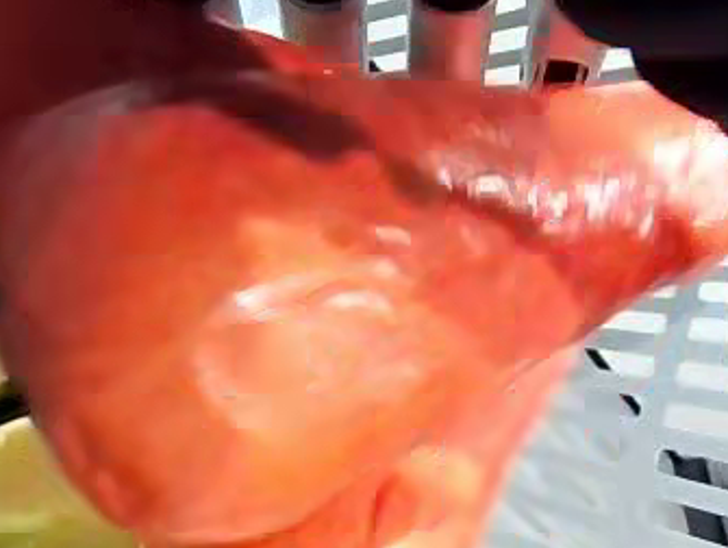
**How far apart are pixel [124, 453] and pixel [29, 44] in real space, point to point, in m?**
0.050

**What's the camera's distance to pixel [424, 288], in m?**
0.075

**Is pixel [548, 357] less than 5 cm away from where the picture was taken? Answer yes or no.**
no

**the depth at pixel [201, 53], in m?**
0.087

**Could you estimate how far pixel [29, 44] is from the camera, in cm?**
8.4

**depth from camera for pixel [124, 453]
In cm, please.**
7.2

